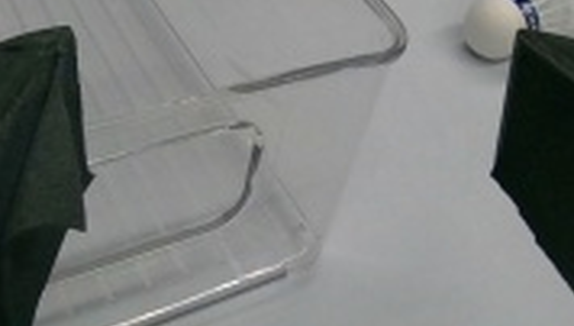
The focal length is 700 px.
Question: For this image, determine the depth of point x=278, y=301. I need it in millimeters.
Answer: 184

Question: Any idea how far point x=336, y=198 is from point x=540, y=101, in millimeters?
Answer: 82

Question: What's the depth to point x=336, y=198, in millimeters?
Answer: 178

